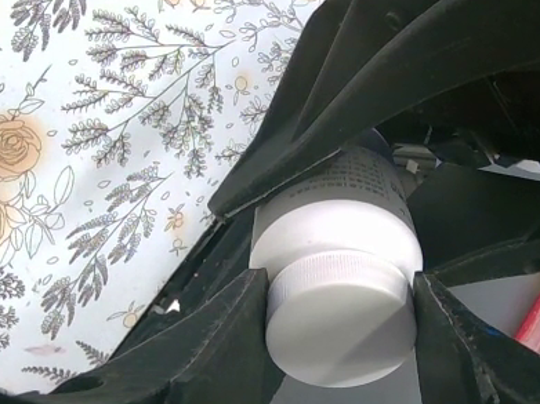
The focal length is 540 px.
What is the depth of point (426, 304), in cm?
12.4
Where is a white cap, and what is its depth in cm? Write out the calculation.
Pixel: (343, 330)
Edges: (268, 319), (413, 319)
Size in pixels = 413 − 268 = 145 px
True size ≈ 3.6 cm
Distance = focal length × true size / size in pixels = 540 × 3.6 / 145 = 13.4 cm
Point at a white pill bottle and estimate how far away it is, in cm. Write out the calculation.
Pixel: (336, 244)
Edges: (317, 174), (362, 384)
Size in pixels = √((362 − 317)² + (384 − 174)²) = 215 px
True size ≈ 5.9 cm
Distance = focal length × true size / size in pixels = 540 × 5.9 / 215 = 14.8 cm
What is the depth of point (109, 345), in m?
0.31
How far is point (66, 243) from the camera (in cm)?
28.2
